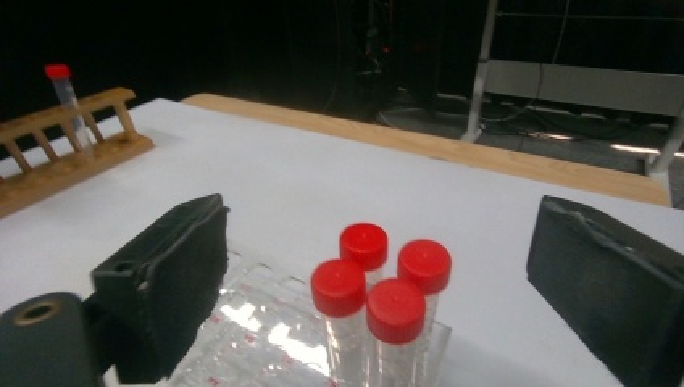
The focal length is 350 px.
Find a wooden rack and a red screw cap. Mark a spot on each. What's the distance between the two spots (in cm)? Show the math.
Wooden rack: at (44, 179), depth ≈ 42.2 cm
Red screw cap: at (337, 278), depth ≈ 12.9 cm
Gap across the image ≈ 36.2 cm
Depth gap = 42.2 − 12.9 = 29.3 cm
Total distance = √(gap across the image² + depth gap²) = √(36.2² + 29.3²) = 46.6 cm
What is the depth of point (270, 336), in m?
0.175
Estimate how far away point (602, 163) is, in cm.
149.7
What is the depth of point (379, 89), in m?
2.028
